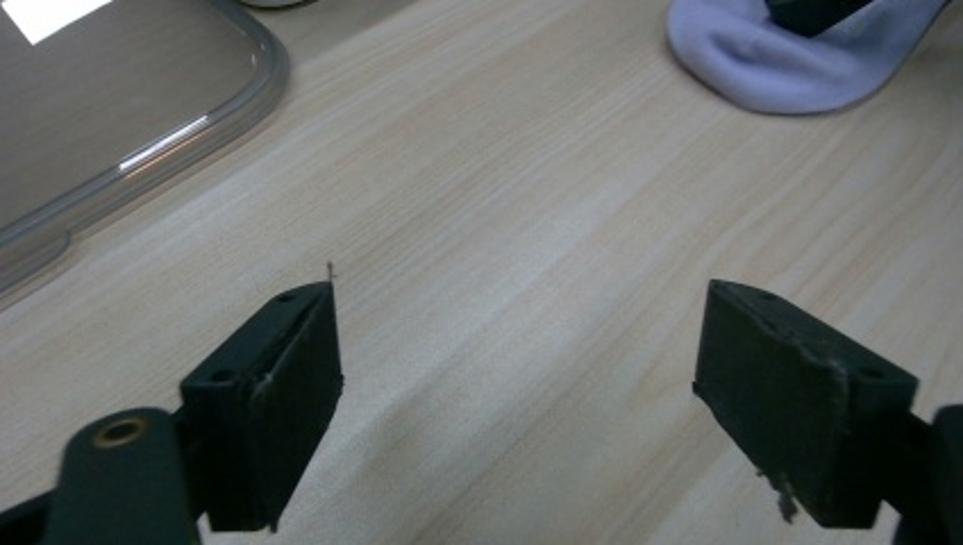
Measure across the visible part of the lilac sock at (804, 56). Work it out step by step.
Actual span ≈ 8.8 cm
Edge pixels: (677, 56), (907, 56)
Apparent span = 907 − 677 = 230 px
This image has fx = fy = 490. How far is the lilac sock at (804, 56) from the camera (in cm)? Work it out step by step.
Depth = focal length × actual span / apparent span = 490 × 8.8 / 230 = 18.7 cm
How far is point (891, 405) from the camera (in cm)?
6.1
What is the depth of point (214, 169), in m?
0.167
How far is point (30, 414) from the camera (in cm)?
12.6
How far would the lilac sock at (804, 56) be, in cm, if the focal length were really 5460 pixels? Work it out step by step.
Depth = focal length × actual span / apparent span = 5460 × 8.8 / 230 = 208.9 cm
